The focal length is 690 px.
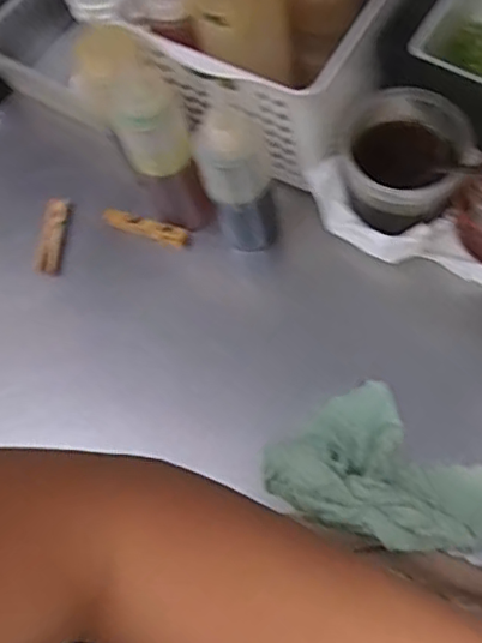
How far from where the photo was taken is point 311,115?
1.664 ft

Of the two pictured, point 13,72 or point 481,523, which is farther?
point 13,72

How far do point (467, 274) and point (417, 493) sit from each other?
0.593 feet

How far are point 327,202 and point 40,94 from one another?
32.7cm

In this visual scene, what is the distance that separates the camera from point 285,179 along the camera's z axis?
1.942 feet

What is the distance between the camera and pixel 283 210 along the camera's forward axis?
2.025ft

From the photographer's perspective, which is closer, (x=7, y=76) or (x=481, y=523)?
(x=481, y=523)

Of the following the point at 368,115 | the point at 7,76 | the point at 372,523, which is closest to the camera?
the point at 372,523

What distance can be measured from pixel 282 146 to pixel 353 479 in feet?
0.86

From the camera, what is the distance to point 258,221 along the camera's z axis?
0.56 meters

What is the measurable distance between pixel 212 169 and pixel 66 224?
17.7 centimetres

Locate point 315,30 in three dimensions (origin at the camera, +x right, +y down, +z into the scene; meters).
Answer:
(0.054, -0.208, 0.486)

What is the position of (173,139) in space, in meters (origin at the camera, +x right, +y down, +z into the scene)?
(-0.047, -0.130, 0.498)

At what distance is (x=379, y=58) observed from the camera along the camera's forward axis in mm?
531

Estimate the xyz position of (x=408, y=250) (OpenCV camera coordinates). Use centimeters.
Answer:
(13.3, -5.7, 53.4)

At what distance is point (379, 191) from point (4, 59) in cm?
39.3

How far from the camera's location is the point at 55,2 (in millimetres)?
671

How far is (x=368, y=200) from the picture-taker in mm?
526

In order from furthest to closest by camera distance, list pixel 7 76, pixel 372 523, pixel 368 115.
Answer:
pixel 7 76
pixel 368 115
pixel 372 523

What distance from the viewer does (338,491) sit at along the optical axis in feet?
1.50

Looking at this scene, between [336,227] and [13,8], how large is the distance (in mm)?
363

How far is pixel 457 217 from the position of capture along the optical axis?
0.56 m
